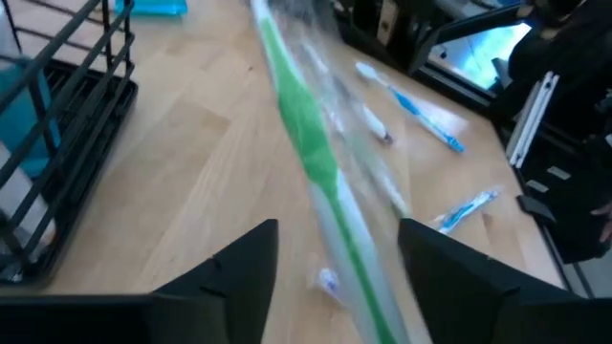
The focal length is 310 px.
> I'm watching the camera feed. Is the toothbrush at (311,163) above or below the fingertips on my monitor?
The toothbrush at (311,163) appears above the fingertips in the frame.
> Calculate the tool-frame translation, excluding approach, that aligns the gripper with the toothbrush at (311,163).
Move the gripper 0.8cm to the left and 2.9cm down.
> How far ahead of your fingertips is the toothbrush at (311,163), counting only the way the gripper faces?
Something like 16.3cm.
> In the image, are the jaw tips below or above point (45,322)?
The jaw tips appear above point (45,322) in the image.
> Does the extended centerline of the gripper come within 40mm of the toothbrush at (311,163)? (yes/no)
Yes.
